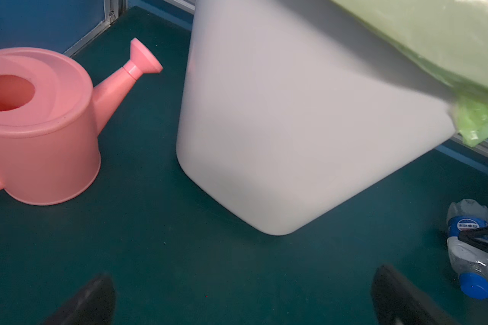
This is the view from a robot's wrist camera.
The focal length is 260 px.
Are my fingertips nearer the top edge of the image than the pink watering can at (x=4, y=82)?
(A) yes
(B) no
B
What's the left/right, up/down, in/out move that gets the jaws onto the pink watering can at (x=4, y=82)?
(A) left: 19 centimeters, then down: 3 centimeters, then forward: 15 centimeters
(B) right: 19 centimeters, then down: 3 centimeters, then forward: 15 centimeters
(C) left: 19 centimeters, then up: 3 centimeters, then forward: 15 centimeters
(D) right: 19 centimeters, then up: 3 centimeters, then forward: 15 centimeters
C
